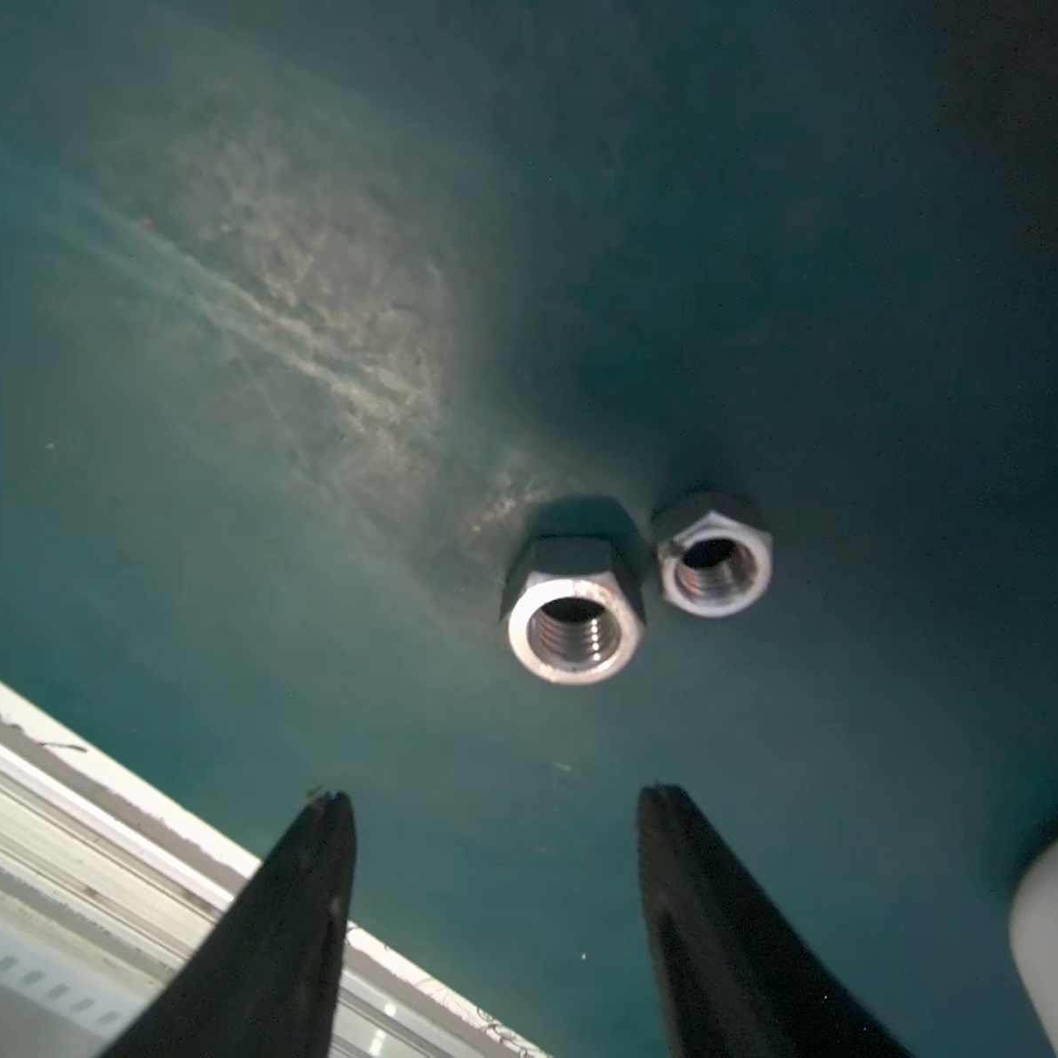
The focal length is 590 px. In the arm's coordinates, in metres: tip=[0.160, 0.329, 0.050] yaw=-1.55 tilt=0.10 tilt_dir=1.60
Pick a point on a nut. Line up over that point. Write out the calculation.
Nut: at (573, 589)
Spot straight below the gripper: (500, 684)
Error right in the image ≈ 0.014 m
Error up in the image ≈ 0.033 m
Image right, in the arm's axes = (cos(yaw), sin(yaw)) = (cos(-1.55), sin(-1.55)) = (0.021, -1.000)
Image up, in the arm's axes = (-sin(yaw), cos(yaw)) = (1.000, 0.021)
Move = error right · image right + error up · image up = 0.014 · (0.021, -1.000) + 0.033 · (1.000, 0.021) = (0.033, -0.013) m
Goal = tip + move = (0.160, 0.329) + (0.033, -0.013) = (0.193, 0.316) m
Distance to move = √(0.033² + (-0.013)²) = 0.035 m
Lined up before the move (within 0.02 m)? 0.035 ≥ 0.02, so no
